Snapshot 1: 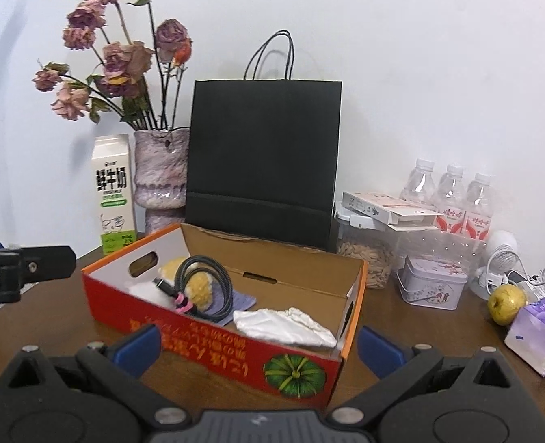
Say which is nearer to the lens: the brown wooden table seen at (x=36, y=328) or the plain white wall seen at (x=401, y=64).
the brown wooden table
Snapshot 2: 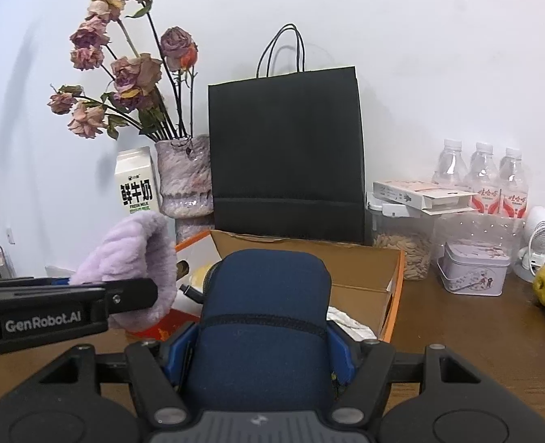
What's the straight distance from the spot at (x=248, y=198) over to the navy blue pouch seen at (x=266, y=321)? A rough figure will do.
387 millimeters
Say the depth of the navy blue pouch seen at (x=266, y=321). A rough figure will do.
123 millimeters
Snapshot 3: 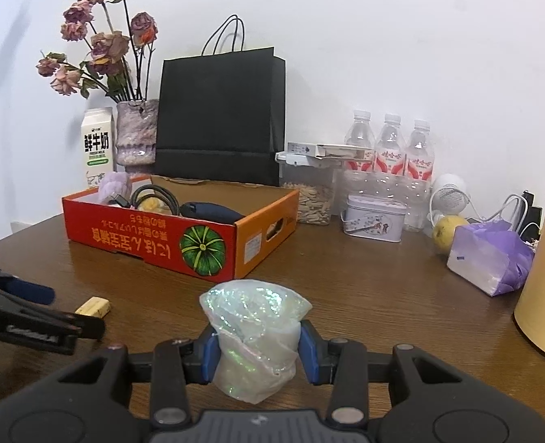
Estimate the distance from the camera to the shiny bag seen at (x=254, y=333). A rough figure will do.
118 millimeters
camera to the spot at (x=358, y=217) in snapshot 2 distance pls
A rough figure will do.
435 millimeters
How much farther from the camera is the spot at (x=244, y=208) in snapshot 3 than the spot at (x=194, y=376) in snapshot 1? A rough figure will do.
262 millimeters
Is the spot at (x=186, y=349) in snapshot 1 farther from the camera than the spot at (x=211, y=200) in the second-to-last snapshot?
no
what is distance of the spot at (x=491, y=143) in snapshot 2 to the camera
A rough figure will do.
425 millimeters
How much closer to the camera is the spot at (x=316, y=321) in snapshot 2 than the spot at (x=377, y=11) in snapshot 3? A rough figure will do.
376 millimeters
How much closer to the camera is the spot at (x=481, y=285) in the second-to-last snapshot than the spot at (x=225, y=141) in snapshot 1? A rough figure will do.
109 millimeters
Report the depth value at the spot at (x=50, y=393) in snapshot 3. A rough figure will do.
47 millimeters
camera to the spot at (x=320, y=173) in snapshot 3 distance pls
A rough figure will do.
525 millimeters
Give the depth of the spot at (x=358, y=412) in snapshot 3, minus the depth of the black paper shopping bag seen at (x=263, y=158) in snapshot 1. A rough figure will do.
-417 millimeters
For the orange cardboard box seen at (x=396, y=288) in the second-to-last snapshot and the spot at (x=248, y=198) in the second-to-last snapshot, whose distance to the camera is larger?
the spot at (x=248, y=198) in the second-to-last snapshot
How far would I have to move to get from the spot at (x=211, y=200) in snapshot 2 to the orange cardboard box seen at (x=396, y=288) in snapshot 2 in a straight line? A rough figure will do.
358 millimeters
